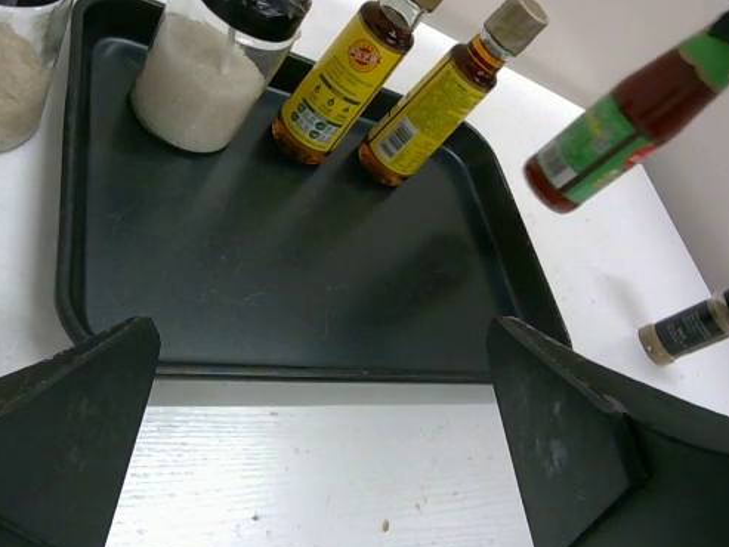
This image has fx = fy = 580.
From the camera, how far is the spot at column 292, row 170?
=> Depth: 38 cm.
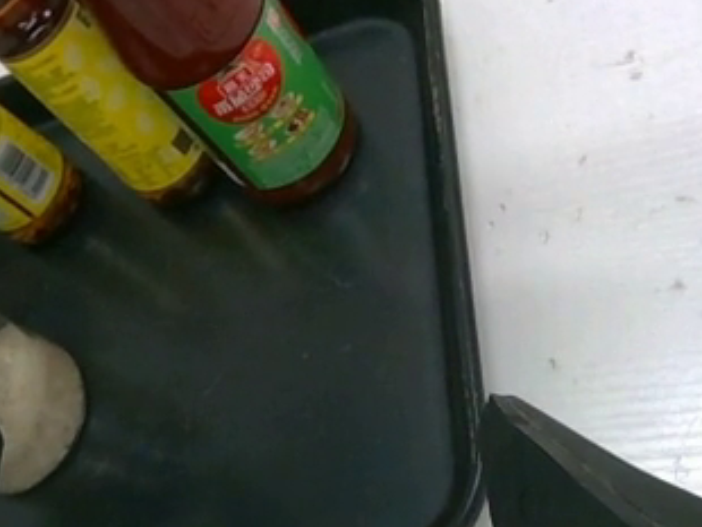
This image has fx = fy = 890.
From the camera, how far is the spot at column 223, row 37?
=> Depth: 27 cm.
